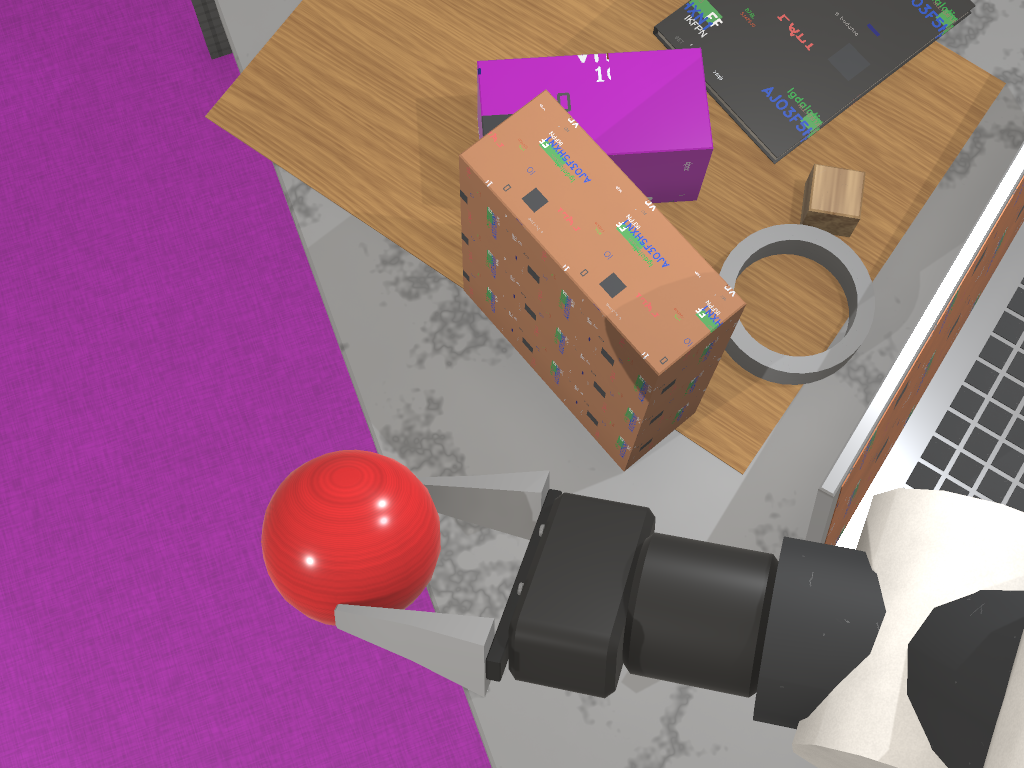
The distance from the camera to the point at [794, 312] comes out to 98 cm.
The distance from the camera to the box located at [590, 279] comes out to 77 cm.
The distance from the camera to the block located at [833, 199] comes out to 97 cm.
